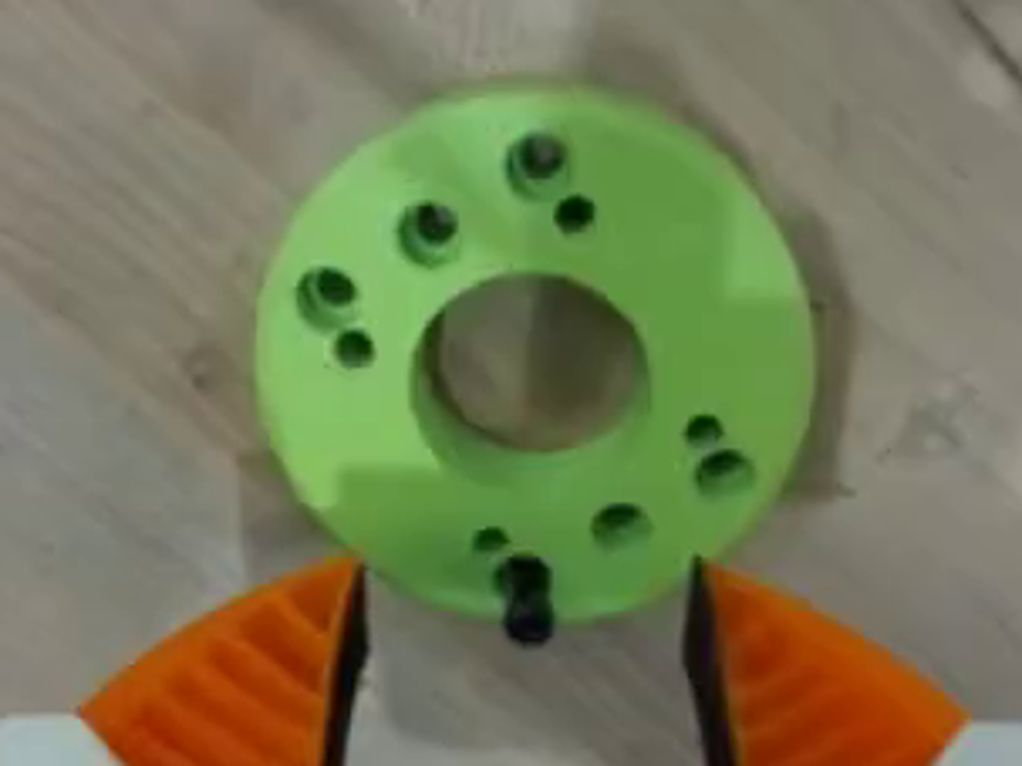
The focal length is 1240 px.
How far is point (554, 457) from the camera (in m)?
0.219
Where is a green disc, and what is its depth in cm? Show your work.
Position in the image: (534, 180)
Endpoints: (319, 512), (754, 192)
Size in the image = sqrt((754 - 319)**2 + (512 - 192)**2) = 540 px
Actual size ~ 8.7 cm
Depth = focal length * actual size / size in the image = 1240 * 8.7 / 540 = 20.0 cm
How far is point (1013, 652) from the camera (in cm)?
23.6
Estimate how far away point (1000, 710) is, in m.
0.242
